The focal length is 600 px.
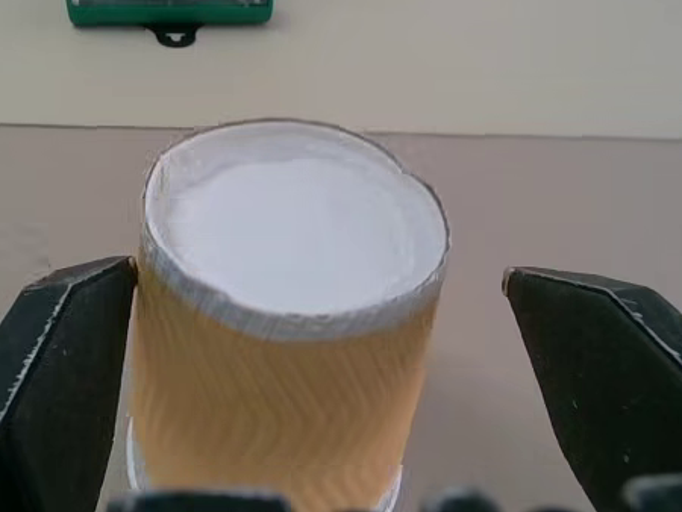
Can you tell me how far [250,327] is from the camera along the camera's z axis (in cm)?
8.4

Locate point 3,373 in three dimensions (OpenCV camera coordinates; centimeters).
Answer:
(-3.5, 1.2, 5.8)

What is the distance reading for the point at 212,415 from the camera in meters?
0.091

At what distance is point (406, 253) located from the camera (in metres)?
0.099

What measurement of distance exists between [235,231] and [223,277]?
0.45 inches

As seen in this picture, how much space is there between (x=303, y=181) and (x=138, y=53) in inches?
9.26

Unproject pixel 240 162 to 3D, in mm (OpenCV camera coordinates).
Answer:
(-19, -17, 108)

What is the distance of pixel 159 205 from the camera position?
0.317 feet

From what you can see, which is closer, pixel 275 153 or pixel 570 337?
pixel 570 337

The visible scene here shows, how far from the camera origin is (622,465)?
0.075 metres

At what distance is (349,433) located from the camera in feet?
0.322

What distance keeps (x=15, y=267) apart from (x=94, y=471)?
13.5 centimetres

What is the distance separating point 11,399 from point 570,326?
0.072m

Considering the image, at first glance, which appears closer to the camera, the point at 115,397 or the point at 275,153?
the point at 115,397

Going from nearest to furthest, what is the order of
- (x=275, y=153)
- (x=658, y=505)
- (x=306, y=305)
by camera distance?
1. (x=658, y=505)
2. (x=306, y=305)
3. (x=275, y=153)

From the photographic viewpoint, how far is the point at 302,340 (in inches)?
3.34

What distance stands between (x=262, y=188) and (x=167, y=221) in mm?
19

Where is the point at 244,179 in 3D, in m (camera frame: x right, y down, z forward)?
(-0.017, -0.014, 0.105)

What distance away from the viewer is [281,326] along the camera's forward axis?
0.084 m

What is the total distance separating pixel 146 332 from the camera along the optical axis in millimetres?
99

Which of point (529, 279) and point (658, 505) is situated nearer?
point (658, 505)

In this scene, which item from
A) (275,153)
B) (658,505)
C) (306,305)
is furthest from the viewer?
(275,153)
